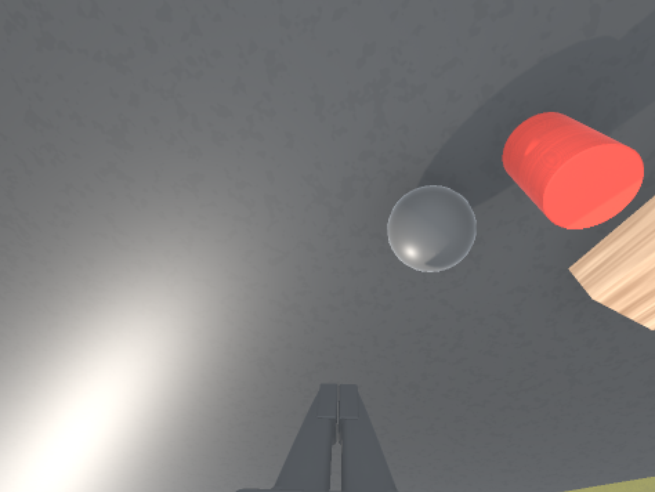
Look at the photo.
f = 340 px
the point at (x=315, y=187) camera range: 185 millimetres.
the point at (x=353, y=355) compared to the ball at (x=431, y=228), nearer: The ball at (x=431, y=228).
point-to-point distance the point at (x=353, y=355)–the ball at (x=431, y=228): 148 millimetres.
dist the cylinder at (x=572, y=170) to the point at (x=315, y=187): 115 millimetres.
